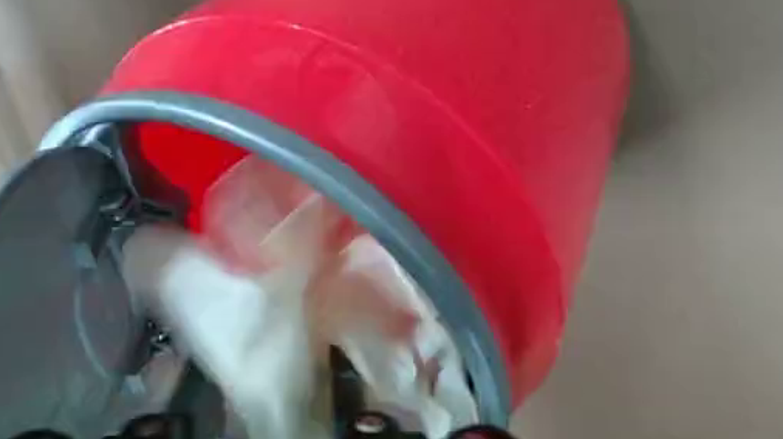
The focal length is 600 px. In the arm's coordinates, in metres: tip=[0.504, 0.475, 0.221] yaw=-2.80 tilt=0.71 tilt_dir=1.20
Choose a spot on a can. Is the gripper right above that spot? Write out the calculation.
Can: pixel (461, 67)
Where the gripper would land: (277, 371)
Error right in the image ≈ 0.018 m
Error up in the image ≈ 0.060 m
Image right, in the arm's axes = (cos(yaw), sin(yaw)) = (cos(-2.80), sin(-2.80)) = (-0.942, -0.335)
Image up, in the arm's axes = (-sin(yaw), cos(yaw)) = (0.335, -0.942)
Move = error right · image right + error up · image up = 0.018 · (-0.942, -0.335) + 0.060 · (0.335, -0.942) = (0.003, -0.063) m
Target = tip + move = (0.504, 0.475) + (0.003, -0.063) = (0.507, 0.412) m
Distance to move = √(0.003² + (-0.063)²) = 0.063 m
Lined up (within 0.02 m)? 0.063 ≥ 0.02, so no
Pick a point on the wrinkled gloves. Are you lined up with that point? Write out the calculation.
Wrinkled gloves: pixel (260, 314)
Where the gripper would land: (277, 371)
Error right in the image ≈ -0.006 m
Error up in the image ≈ 0.016 m
Image right, in the arm's axes = (cos(yaw), sin(yaw)) = (cos(-2.80), sin(-2.80)) = (-0.942, -0.335)
Image up, in the arm's axes = (-sin(yaw), cos(yaw)) = (0.335, -0.942)
Move = error right · image right + error up · image up = -0.006 · (-0.942, -0.335) + 0.016 · (0.335, -0.942) = (0.011, -0.013) m
Target = tip + move = (0.504, 0.475) + (0.011, -0.013) = (0.515, 0.462) m
Distance to move = √(0.011² + (-0.013)²) = 0.017 m
Lined up (within 0.02 m)? 0.017 < 0.02, so yes
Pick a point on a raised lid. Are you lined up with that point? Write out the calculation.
Raised lid: pixel (14, 314)
Where the gripper would land: (277, 371)
Error right in the image ≈ -0.056 m
Error up in the image ≈ 0.021 m
Image right, in the arm's axes = (cos(yaw), sin(yaw)) = (cos(-2.80), sin(-2.80)) = (-0.942, -0.335)
Image up, in the arm's axes = (-sin(yaw), cos(yaw)) = (0.335, -0.942)
Move = error right · image right + error up · image up = -0.056 · (-0.942, -0.335) + 0.021 · (0.335, -0.942) = (0.060, -0.001) m
Target = tip + move = (0.504, 0.475) + (0.060, -0.001) = (0.564, 0.474) m
Distance to move = √(0.060² + (-0.001)²) = 0.060 m
Lined up (within 0.02 m)? 0.060 ≥ 0.02, so no
